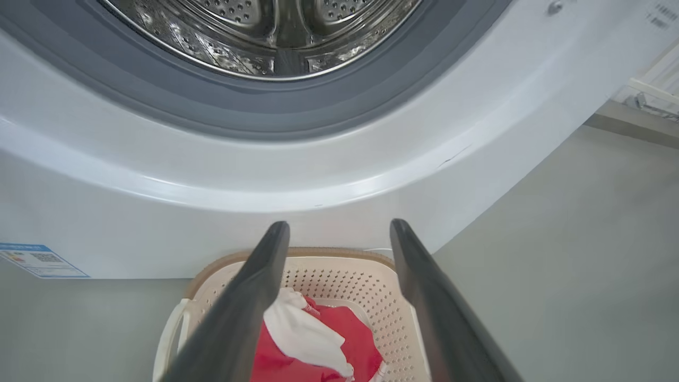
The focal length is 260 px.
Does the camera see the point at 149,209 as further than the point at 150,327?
No

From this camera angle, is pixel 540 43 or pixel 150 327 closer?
pixel 540 43

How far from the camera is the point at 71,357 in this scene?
13.37 inches

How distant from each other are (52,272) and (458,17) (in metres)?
0.578

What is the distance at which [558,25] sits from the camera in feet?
0.590

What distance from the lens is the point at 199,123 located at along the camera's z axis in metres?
0.215

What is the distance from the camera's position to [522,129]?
24.8 centimetres

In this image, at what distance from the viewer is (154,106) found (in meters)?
0.197

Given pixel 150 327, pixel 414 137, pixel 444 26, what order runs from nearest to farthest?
1. pixel 444 26
2. pixel 414 137
3. pixel 150 327

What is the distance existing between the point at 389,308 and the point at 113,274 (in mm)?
418

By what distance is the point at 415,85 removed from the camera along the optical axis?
21.6 centimetres

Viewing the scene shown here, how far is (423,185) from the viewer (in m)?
0.301

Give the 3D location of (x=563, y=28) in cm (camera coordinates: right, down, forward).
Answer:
(16.2, -13.1, 18.0)

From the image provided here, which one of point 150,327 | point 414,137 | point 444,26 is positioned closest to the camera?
point 444,26

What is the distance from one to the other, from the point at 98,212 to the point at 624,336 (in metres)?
1.105

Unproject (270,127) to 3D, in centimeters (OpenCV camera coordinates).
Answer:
(-6.3, -7.1, 23.0)

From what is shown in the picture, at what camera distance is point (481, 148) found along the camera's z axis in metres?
0.261

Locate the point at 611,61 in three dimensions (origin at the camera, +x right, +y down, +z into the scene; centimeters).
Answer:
(22.1, -11.9, 19.8)

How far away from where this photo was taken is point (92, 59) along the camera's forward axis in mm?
178

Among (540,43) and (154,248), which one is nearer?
(540,43)

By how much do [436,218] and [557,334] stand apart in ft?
1.661

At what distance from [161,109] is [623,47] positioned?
367 mm

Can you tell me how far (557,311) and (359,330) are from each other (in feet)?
1.814
